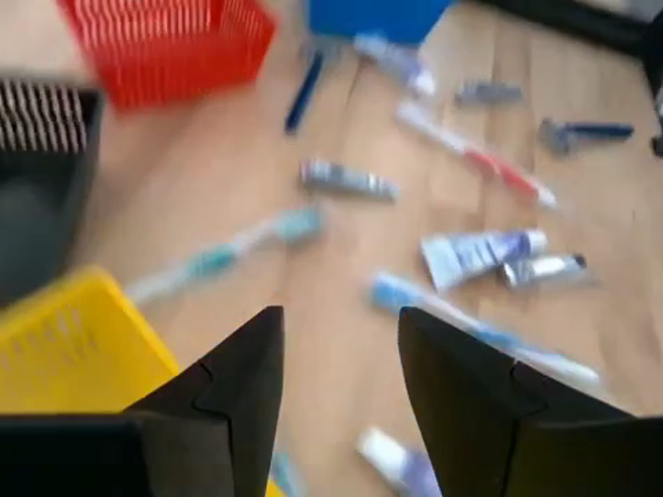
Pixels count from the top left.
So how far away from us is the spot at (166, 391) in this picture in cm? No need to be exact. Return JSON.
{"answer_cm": 6}
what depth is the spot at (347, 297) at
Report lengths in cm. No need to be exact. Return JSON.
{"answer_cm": 30}
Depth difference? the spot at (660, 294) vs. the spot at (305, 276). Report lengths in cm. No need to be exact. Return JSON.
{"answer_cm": 6}
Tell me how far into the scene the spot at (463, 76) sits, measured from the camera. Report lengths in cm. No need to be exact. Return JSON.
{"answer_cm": 48}
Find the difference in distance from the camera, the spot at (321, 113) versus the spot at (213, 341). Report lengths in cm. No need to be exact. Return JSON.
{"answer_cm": 13}
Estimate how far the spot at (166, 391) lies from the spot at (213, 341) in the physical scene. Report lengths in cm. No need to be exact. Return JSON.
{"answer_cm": 21}
